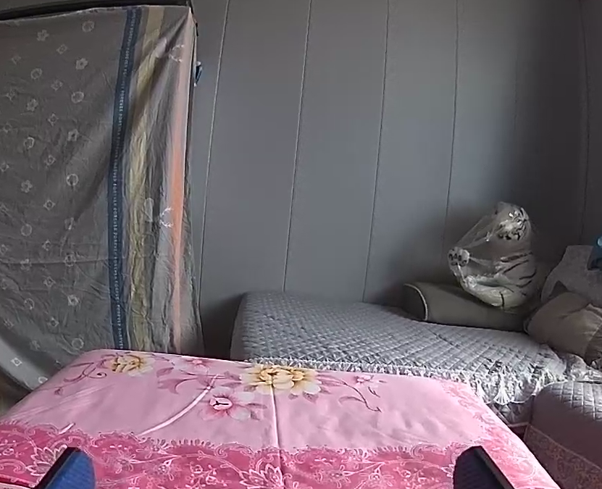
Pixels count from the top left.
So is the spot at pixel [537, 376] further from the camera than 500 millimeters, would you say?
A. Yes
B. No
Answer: A
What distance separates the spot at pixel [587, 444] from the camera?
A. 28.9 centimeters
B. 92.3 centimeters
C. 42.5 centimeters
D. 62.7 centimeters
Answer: B
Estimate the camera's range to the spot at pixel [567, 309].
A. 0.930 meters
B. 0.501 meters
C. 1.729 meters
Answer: C
